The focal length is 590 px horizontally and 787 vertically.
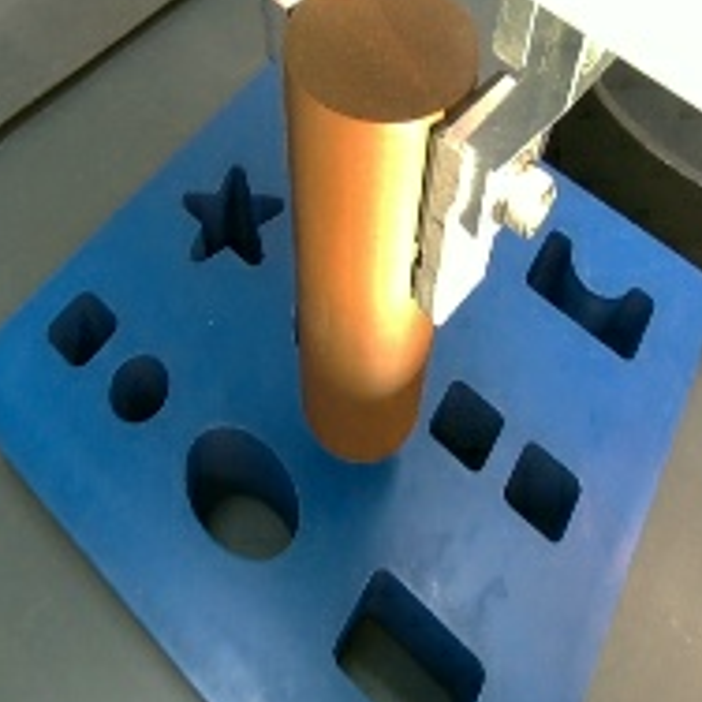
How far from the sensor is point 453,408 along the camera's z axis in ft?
0.793

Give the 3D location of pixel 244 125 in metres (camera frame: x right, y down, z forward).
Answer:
(-0.052, -0.083, 0.282)

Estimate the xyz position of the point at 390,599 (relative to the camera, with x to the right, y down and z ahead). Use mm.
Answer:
(14, 67, 213)

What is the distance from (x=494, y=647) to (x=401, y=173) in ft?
0.423

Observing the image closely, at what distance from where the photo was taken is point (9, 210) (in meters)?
0.315

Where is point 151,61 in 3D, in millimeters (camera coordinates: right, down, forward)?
(-130, -141, 373)

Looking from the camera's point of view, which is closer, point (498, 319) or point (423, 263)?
point (423, 263)

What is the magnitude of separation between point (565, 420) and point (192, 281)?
0.155 metres

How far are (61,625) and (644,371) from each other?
0.246 meters

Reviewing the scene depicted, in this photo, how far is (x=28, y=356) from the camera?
0.730ft

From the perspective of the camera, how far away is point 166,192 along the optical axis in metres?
0.262

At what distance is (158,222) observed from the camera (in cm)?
25.4

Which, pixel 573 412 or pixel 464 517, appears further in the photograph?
pixel 573 412

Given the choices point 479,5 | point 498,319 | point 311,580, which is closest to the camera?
point 311,580

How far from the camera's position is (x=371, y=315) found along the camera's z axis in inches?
5.52

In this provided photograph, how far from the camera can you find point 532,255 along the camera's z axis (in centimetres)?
25.9

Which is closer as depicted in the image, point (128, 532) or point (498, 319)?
point (128, 532)

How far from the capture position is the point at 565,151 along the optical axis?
1.028 feet

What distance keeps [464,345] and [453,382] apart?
0.014 meters

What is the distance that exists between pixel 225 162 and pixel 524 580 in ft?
0.607

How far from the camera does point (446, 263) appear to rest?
4.79 inches

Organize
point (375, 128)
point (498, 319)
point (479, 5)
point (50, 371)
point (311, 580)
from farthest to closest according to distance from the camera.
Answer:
1. point (479, 5)
2. point (498, 319)
3. point (50, 371)
4. point (311, 580)
5. point (375, 128)

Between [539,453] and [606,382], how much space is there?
0.038 m
